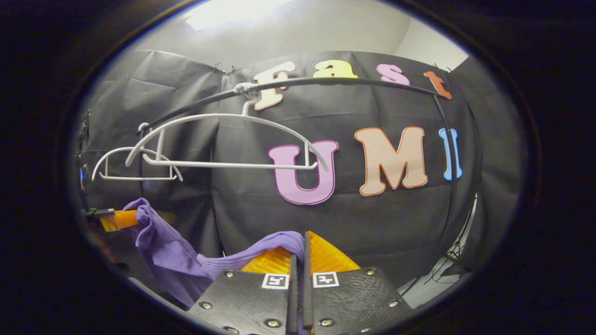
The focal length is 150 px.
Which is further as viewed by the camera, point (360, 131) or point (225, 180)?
point (225, 180)

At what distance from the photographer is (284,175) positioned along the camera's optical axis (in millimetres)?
639

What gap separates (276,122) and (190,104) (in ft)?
1.486

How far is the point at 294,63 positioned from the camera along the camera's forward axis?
0.685 m

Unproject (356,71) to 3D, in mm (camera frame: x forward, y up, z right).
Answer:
(601, 632, 321)

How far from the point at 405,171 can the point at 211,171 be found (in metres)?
0.933

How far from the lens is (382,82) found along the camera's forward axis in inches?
9.27

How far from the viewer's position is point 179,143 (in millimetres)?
487

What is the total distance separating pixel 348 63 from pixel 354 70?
84 millimetres

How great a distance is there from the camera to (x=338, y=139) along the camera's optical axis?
1.903 ft

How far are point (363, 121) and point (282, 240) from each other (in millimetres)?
618

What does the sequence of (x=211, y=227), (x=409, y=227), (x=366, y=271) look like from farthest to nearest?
1. (x=211, y=227)
2. (x=409, y=227)
3. (x=366, y=271)

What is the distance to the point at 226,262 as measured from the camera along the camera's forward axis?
0.087 metres

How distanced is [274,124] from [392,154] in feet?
1.638

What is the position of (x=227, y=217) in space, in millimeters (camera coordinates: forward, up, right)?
(660, -263, -362)

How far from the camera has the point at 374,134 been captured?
530mm

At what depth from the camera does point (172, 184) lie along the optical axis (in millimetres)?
468

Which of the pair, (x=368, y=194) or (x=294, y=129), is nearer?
(x=368, y=194)

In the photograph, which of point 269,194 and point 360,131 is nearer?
point 360,131

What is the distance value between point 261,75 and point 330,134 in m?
0.616

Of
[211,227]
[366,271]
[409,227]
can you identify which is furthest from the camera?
[211,227]

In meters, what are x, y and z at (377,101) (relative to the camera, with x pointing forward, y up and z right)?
(0.555, 0.372, 0.370)

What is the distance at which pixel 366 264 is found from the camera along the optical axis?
524mm
